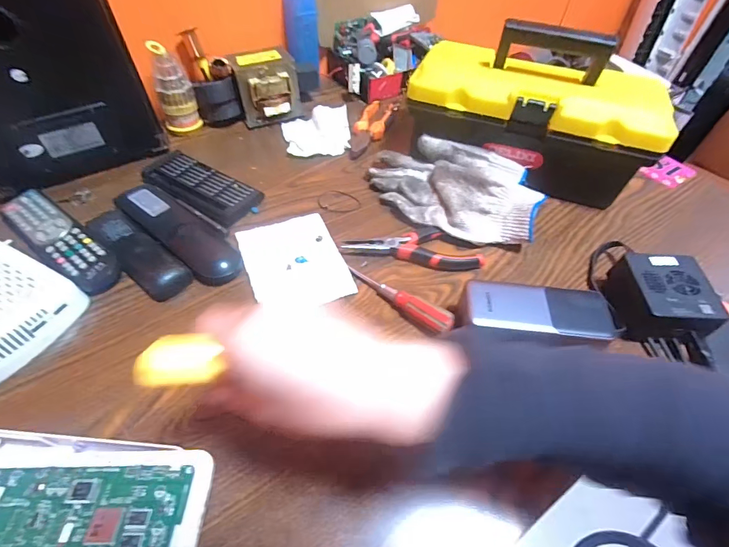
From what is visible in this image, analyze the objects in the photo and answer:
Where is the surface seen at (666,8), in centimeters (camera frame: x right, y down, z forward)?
(79.8, -70.1, 100.5)

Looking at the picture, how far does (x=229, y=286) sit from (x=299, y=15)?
0.422 metres

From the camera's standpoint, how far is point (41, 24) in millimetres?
363

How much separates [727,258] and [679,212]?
78mm

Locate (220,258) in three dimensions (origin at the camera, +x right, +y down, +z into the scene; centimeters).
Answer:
(-15.3, -1.6, 40.5)

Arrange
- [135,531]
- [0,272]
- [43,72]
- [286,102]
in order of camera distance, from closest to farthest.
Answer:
1. [135,531]
2. [0,272]
3. [43,72]
4. [286,102]

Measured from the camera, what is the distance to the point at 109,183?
1.552 feet

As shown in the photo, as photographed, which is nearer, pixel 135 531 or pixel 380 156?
pixel 135 531

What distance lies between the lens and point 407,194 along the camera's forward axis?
1.543 ft

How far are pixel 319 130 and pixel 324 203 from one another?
145mm

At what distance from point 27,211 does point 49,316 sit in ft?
0.476

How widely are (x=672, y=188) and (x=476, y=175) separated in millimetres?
304

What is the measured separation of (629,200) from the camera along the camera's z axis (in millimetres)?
506

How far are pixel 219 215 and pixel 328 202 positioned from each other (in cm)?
13.1

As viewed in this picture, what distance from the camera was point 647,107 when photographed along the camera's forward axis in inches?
16.51

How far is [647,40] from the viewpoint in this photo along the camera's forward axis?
106.3 centimetres

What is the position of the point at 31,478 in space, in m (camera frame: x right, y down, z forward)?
(-0.240, 0.148, 0.274)

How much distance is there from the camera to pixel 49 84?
1.289 feet

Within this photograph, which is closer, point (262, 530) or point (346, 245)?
point (262, 530)

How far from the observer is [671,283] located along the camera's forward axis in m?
0.367

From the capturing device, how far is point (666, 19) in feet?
3.320

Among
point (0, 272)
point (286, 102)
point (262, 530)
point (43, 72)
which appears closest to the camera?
point (262, 530)

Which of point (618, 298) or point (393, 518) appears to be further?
point (618, 298)
